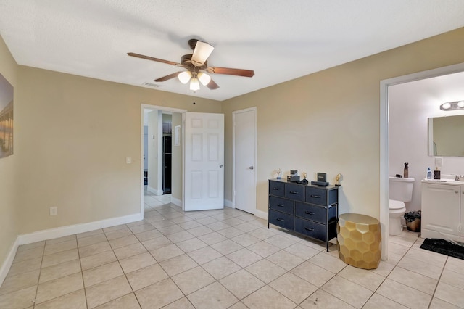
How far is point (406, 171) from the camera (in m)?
3.516
